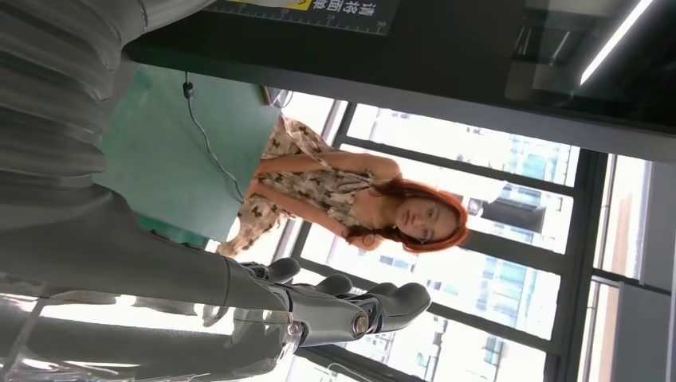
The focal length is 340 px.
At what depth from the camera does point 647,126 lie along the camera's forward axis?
224 mm

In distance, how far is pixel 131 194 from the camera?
18.03 inches

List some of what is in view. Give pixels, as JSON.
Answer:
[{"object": "person", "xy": [351, 200]}]

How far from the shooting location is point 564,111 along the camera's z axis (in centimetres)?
23.6
